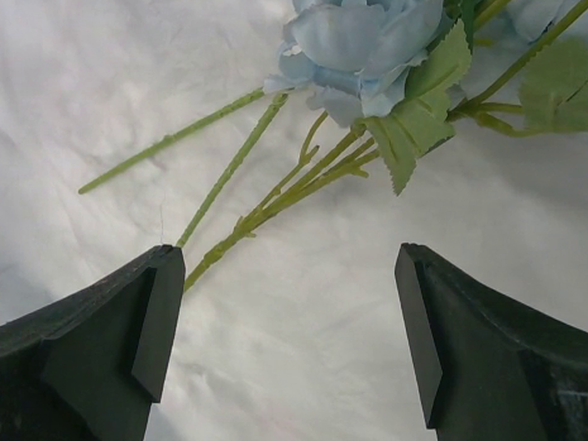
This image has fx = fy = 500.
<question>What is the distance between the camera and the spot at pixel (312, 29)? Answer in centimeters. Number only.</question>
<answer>12.9</answer>
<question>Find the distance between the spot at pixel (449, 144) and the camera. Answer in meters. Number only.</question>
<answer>0.210</answer>
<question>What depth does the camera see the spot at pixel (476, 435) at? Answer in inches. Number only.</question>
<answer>3.4</answer>
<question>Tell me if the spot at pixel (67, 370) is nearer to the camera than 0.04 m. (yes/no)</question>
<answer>no</answer>
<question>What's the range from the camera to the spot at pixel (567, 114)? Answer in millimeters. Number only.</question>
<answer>121</answer>
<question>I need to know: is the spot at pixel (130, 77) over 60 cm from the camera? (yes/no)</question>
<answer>no</answer>
